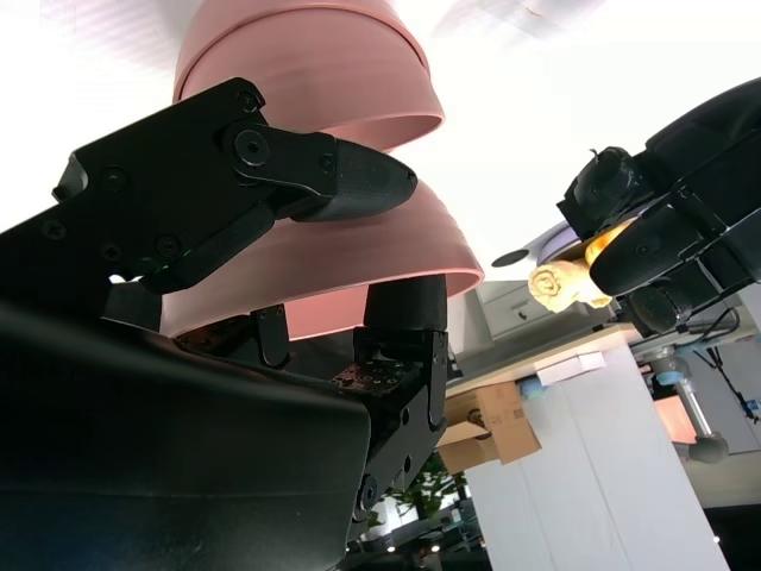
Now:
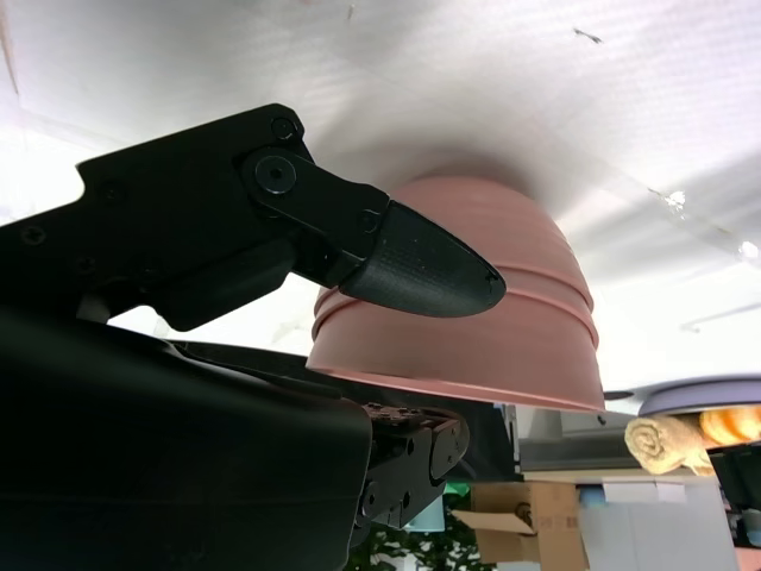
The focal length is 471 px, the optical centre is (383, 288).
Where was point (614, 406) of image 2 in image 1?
[517, 271]
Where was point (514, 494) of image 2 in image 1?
[464, 404]
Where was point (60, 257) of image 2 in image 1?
on the gripper
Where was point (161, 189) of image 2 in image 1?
on the gripper
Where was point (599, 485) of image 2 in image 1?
[534, 375]
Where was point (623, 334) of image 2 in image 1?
[499, 181]
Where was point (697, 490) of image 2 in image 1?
[612, 353]
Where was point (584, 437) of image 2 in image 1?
[512, 335]
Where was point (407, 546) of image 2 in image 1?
[382, 490]
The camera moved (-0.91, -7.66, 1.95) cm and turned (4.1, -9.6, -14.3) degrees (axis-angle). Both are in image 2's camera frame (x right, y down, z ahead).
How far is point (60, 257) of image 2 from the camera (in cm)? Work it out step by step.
In image 1: it moves with the camera, so can't triangulate
Depth ≈ 6.7 cm
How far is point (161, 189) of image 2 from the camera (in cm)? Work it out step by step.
In image 1: it moves with the camera, so can't triangulate
Depth ≈ 7.5 cm
